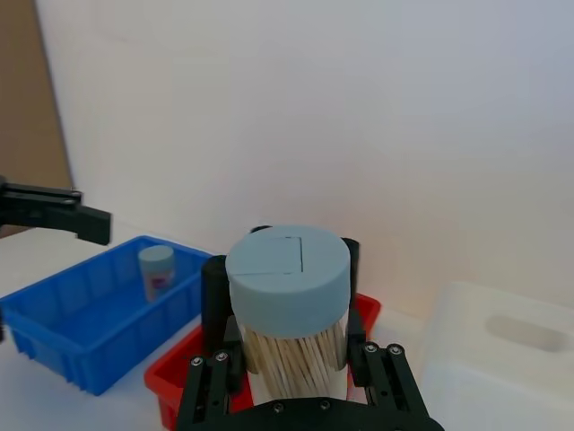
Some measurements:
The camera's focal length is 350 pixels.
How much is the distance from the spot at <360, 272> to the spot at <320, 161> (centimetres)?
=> It comes to 19 centimetres.
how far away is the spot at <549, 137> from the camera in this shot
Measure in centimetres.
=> I'd estimate 38 centimetres.
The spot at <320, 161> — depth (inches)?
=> 21 inches, roughly.
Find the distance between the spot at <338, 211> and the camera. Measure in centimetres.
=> 54 centimetres.
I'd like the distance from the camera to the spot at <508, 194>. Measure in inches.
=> Estimated at 17 inches.
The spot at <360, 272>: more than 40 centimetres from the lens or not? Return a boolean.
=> true
